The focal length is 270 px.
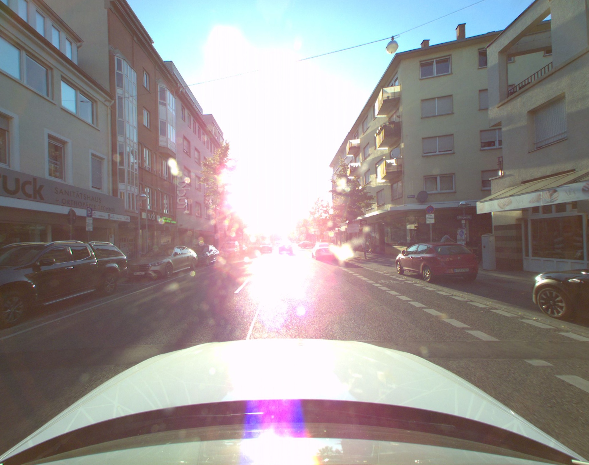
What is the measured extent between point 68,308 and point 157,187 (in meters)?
15.8

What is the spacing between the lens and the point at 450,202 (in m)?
21.7

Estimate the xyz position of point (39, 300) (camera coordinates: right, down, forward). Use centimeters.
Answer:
(-598, 157, 582)

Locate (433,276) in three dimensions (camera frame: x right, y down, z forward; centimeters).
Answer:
(492, 156, 984)

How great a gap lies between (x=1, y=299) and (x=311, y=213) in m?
41.7

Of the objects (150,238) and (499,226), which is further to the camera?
(150,238)

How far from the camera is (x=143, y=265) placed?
36.5 feet

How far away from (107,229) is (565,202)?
67.6ft

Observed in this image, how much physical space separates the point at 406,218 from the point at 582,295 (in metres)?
17.7

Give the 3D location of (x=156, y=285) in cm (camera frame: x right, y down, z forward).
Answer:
(-520, 197, 959)

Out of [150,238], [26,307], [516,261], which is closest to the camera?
[26,307]

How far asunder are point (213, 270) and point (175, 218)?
11981 millimetres

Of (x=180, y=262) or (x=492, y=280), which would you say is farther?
(x=180, y=262)

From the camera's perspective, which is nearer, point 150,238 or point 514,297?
point 514,297

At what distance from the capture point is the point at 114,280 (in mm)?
8509

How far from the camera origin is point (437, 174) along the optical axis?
72.2ft

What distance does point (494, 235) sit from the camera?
12726 mm

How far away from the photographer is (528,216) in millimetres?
11801

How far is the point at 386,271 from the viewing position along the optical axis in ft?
44.2

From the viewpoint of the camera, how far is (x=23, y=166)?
31.7 feet

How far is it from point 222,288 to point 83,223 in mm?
8642

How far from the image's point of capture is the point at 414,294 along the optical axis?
25.1ft

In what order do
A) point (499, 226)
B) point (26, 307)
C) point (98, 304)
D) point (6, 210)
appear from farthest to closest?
point (499, 226) > point (6, 210) > point (98, 304) > point (26, 307)
